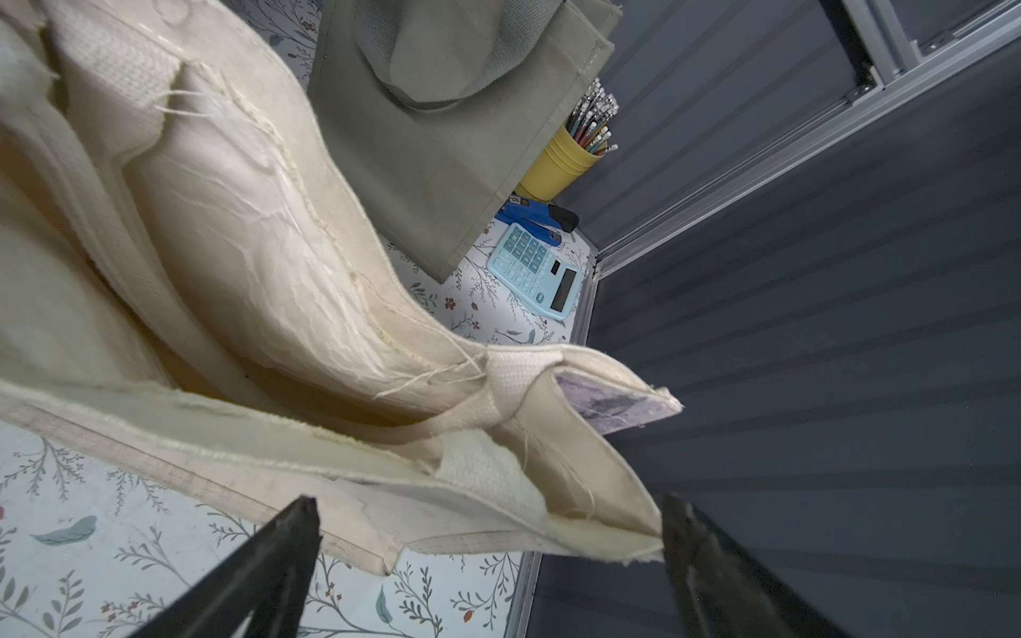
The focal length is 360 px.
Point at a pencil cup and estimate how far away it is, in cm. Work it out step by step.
Location: (565, 160)
Opposite edges: (535, 199), (578, 144)
Size in the image = √((578 − 535)² + (199 − 144)²) = 70 px
Real size ≈ 10.9 cm
Distance from the camera = focal length × real size ÷ size in the image = 360 × 10.9 ÷ 70 = 56.1 cm
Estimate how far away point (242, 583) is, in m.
0.06
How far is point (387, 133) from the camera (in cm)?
39.1
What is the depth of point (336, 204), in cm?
13.8
